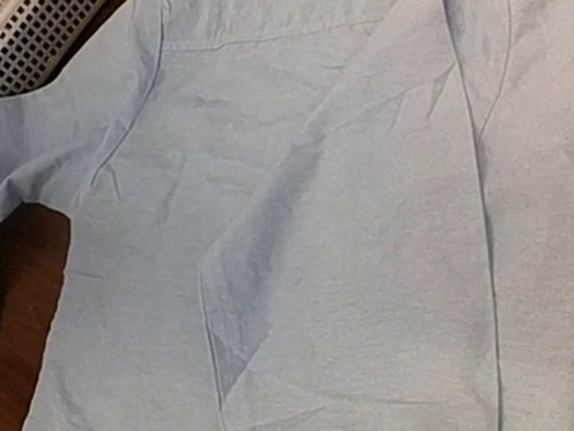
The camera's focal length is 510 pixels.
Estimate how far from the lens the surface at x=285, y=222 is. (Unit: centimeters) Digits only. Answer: 29.5
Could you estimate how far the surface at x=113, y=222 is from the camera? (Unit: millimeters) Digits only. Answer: 363
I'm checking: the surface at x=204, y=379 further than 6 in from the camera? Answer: Yes.
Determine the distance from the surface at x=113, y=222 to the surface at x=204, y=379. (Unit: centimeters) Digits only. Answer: 14.6
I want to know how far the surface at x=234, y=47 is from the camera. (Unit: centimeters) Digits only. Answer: 37.8
